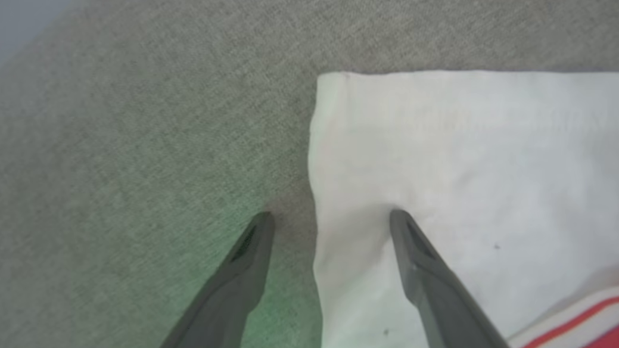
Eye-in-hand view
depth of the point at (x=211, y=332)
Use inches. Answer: 2.5 in
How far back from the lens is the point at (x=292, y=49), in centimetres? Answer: 10.8 cm
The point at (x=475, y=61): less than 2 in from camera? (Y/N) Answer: N
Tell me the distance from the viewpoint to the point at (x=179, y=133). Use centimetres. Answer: 11.5 cm
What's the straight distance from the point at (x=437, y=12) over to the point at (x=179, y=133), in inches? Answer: 4.2 in
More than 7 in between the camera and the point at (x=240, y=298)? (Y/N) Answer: N
